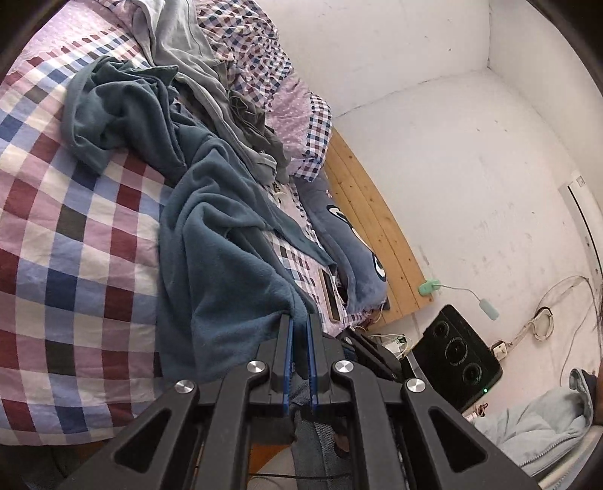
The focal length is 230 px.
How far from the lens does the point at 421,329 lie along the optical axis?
3.629ft

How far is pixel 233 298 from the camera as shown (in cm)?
14.0

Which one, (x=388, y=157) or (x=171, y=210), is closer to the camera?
(x=171, y=210)

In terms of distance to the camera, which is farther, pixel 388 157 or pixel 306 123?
pixel 388 157

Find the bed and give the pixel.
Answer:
(57, 226)

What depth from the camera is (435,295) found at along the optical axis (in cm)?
111.1

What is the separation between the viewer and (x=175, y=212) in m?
0.20

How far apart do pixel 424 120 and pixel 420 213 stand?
0.81 metres

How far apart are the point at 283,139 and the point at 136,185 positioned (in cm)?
84.7

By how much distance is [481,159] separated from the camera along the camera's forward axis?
43.39 inches

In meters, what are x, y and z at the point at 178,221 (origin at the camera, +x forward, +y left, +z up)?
(0.182, 0.104, 0.035)

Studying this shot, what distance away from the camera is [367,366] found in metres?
0.18

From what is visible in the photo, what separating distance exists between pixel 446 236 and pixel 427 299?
40.2 cm

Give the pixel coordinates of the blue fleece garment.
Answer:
[226, 241]

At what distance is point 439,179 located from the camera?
1212mm

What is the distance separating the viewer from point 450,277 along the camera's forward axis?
43.10 inches

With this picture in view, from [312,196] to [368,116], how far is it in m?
0.98

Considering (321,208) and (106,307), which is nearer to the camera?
(106,307)

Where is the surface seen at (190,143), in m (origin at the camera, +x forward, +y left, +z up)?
(0.224, 0.123, 0.136)
